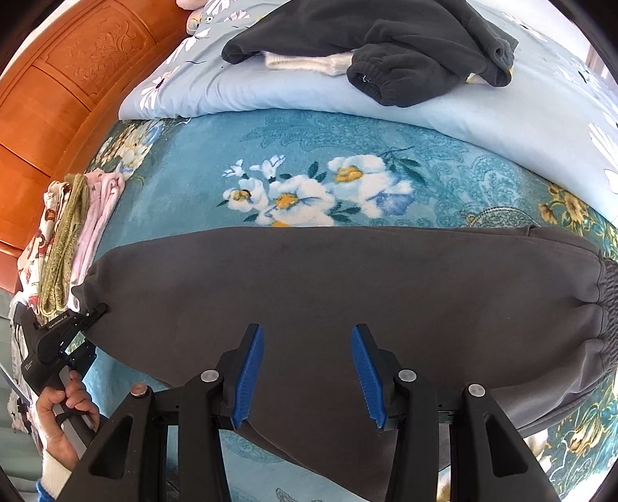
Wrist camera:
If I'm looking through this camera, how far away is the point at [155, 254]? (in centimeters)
Approximately 26.0 cm
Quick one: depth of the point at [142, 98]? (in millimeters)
Approximately 393 mm
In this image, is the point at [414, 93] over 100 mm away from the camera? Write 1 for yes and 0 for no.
1
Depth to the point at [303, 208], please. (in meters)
Approximately 0.262 m
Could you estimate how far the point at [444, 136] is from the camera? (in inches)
Approximately 9.6 in
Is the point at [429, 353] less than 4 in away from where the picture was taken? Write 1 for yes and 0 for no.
0
